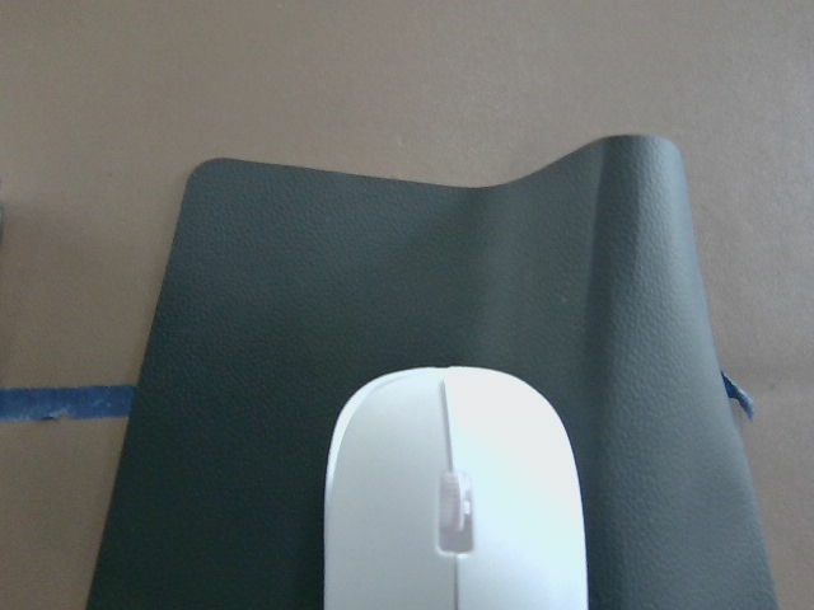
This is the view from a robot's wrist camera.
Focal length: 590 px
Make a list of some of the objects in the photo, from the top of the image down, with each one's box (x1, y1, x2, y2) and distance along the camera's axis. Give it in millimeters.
- black leather mouse pad: [89, 137, 776, 610]; 190 mm
- white computer mouse: [324, 367, 588, 610]; 123 mm
- blue tape strip: [721, 371, 755, 421]; 191 mm
- blue tape strip: [0, 385, 135, 421]; 177 mm

